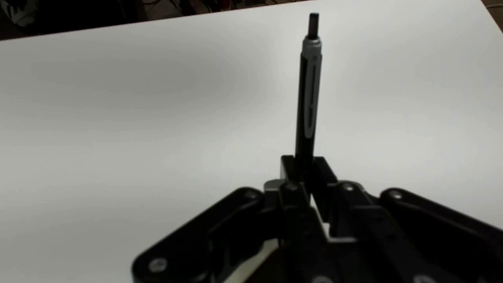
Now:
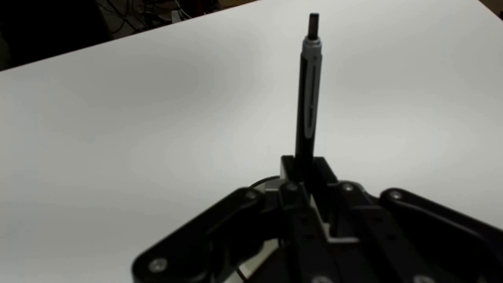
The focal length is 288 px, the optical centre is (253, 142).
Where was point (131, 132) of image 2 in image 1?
[132, 121]
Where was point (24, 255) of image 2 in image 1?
[20, 217]
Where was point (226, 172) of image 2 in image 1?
[212, 176]
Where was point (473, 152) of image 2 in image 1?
[453, 202]
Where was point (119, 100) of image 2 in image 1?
[127, 87]
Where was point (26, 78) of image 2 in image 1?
[45, 49]
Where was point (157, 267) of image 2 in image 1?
on the gripper
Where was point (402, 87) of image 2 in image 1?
[402, 122]
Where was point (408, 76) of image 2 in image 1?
[411, 112]
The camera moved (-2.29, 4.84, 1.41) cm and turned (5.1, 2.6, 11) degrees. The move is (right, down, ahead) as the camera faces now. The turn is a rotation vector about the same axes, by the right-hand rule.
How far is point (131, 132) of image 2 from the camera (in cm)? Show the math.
Same point in image 1: (132, 121)
Lens distortion: small
With the camera's turn undone = (132, 121) rotated by (-5.1, -2.6, -11) degrees = (117, 172)
Disparity in y = 172 − 132 = 40 px
Pixels from centre = 172 − 142 = 30 px
Depth = (focal length × move down − pixels from centre × move ahead) / disparity = (288 × 4.84 − 30 × 1.41) / 40 = (1393.92 − 42.3) / 40 = 1351.62 / 40 = 33.8 cm
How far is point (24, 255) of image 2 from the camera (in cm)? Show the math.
Same point in image 1: (20, 217)
Lens distortion: small
With the camera's turn undone = (20, 217) rotated by (-5.1, -2.6, -11) degrees = (11, 297)
Disparity in y = 297 − 255 = 42 px
Pixels from centre = 297 − 142 = 155 px
Depth = (focal length × move down − pixels from centre × move ahead) / disparity = (288 × 4.84 − 155 × 1.41) / 42 = (1393.92 − 218.55) / 42 = 1175.37 / 42 = 28.0 cm
